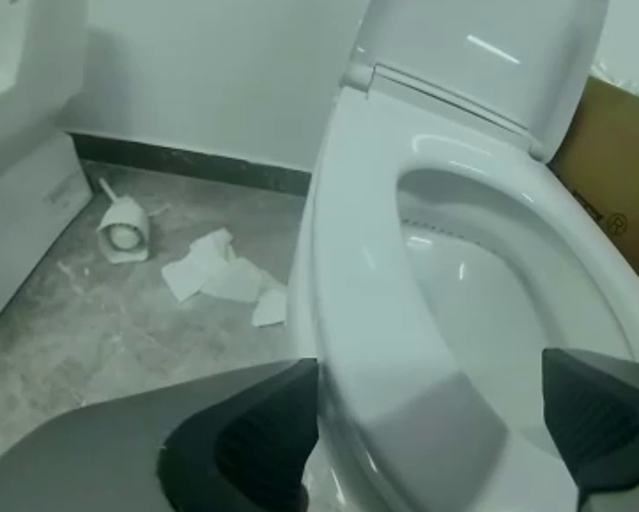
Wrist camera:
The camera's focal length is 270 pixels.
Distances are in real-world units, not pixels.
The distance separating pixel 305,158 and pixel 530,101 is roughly 616 millimeters.
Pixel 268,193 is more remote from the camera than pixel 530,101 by 547 millimeters.
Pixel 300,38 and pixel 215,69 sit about 235 millimeters from each other.
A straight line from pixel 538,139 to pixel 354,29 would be 501 millimeters long.
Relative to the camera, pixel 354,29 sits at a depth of 512 millimeters.
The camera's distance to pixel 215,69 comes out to 620 millimeters.
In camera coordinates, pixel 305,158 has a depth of 782 millimeters.
